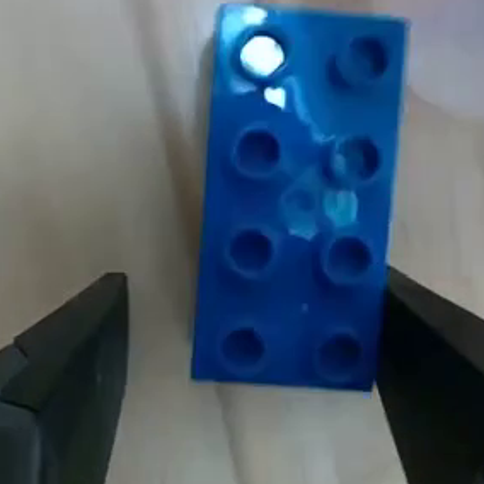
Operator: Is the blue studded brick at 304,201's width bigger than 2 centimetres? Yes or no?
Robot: Yes.
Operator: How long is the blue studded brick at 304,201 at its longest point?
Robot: Roughly 6.2 centimetres.
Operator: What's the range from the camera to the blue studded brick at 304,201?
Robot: Roughly 9.1 centimetres.
